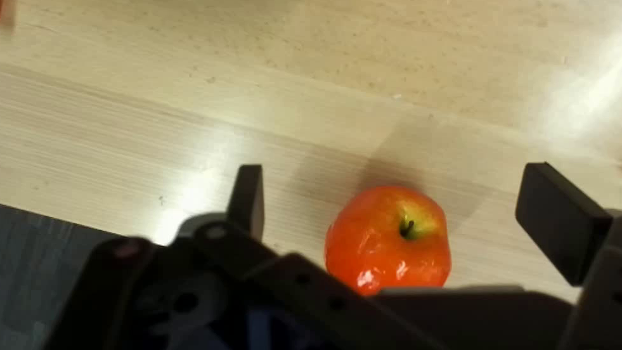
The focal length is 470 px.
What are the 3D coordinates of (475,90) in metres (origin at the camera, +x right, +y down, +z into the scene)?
(0.098, -0.050, 0.276)

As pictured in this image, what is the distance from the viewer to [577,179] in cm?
29.5

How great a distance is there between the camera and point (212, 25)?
27.8cm

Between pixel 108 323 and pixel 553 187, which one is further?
pixel 553 187

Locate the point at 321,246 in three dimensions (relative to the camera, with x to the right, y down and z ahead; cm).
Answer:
(0.8, 5.5, 35.4)

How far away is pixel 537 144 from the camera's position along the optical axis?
0.943 ft

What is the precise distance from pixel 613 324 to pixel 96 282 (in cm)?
9.4

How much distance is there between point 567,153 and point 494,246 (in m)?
0.084

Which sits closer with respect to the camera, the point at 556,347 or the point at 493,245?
the point at 556,347

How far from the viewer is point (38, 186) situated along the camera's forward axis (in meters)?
0.365

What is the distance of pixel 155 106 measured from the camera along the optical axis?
12.31 inches

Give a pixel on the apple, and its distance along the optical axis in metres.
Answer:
(387, 239), 0.262 metres

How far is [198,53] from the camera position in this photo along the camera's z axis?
28.9 centimetres

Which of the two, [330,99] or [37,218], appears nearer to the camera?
[330,99]

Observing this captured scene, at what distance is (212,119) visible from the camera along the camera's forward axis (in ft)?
1.022

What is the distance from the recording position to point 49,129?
1.099 feet

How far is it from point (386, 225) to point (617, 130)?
0.151 meters

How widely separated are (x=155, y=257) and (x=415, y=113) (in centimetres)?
21.6
